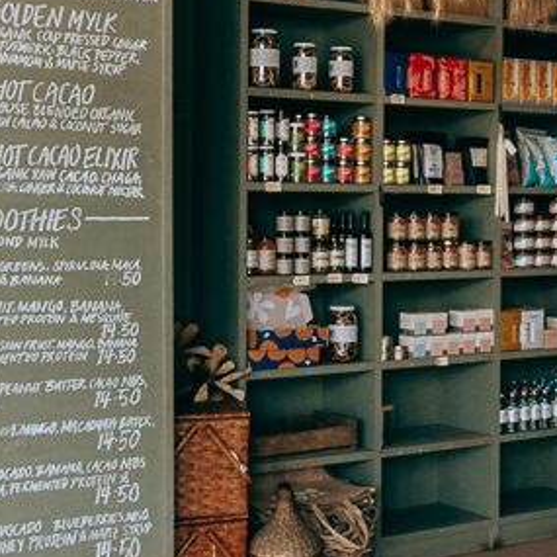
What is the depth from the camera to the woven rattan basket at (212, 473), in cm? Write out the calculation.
Edge pixels: (212, 411), (212, 522)
Physical size parallel to the image plane ≈ 37.2 cm
Apparent size = 522 - 411 = 111 px
Focal length ≈ 1330 px
Distance = focal length × physical size / apparent size = 1330 × 37.2 / 111 = 445.7 cm
